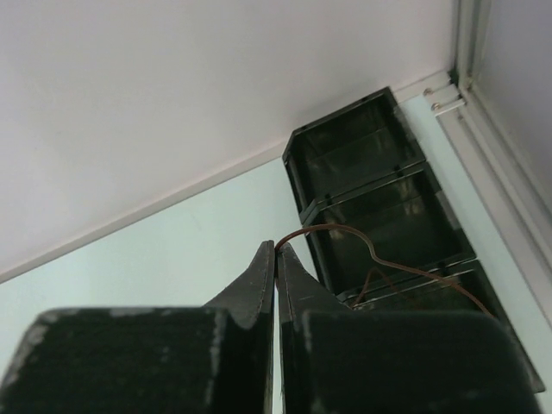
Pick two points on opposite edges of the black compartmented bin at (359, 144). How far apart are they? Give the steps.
True span: about 17.1 cm
Edges: (290, 180), (402, 124)
Span in pixels = sqrt((402 - 290)^2 + (180 - 124)^2) = 125 px
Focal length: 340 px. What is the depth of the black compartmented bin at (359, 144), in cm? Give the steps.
Distance from the camera = focal length * true span / span in pixels = 340 * 17.1 / 125 = 46.5 cm
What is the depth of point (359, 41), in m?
0.440
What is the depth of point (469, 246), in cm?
34.1
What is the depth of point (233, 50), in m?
0.410
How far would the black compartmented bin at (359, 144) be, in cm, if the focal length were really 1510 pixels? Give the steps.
Distance from the camera = focal length * true span / span in pixels = 1510 * 17.1 / 125 = 206.6 cm
